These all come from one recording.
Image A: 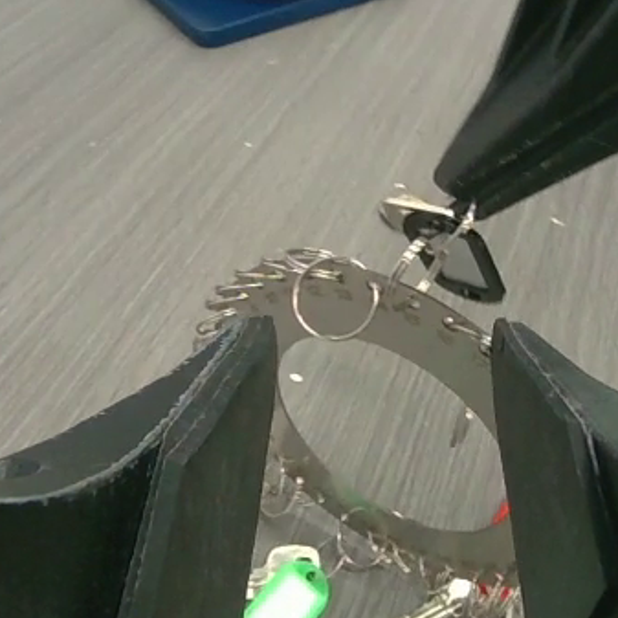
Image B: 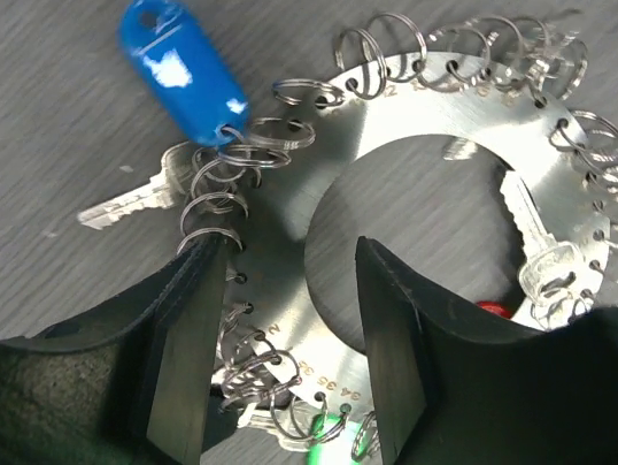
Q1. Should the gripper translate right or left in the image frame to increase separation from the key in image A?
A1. left

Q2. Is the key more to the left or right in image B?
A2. left

